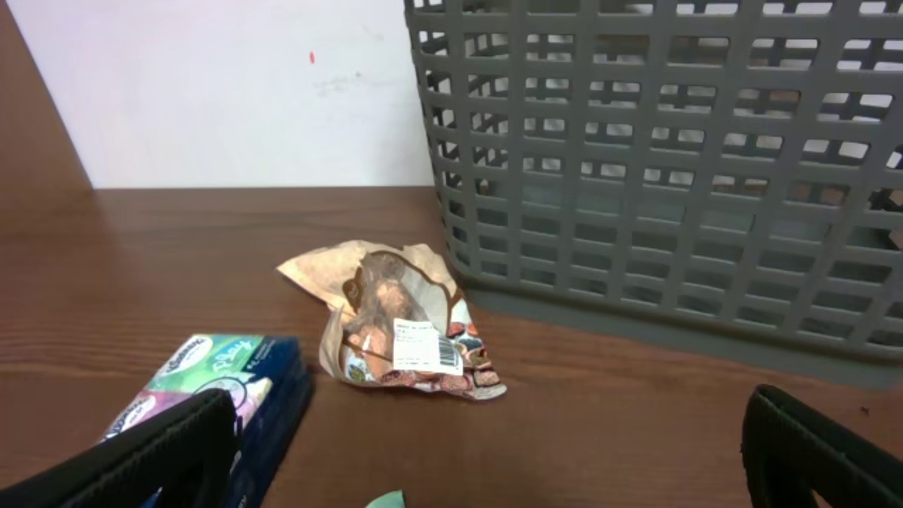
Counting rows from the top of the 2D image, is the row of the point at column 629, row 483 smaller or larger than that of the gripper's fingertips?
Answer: The row number is larger for the point at column 629, row 483.
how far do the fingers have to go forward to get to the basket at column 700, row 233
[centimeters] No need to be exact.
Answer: 18 centimeters or so.
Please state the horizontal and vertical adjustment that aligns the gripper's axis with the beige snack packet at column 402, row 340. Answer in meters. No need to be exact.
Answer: Move 0.04 meters to the left and 0.12 meters down.
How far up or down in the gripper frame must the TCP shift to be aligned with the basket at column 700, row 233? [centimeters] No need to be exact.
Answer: The up/down move of the end effector in its own frame that lines it up with the basket at column 700, row 233 is 4 centimeters down.
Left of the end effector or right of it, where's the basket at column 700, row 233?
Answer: That's right.
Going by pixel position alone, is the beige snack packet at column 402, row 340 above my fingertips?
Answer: Yes.
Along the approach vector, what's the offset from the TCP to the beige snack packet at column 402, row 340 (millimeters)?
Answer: About 188 millimeters along the axis.
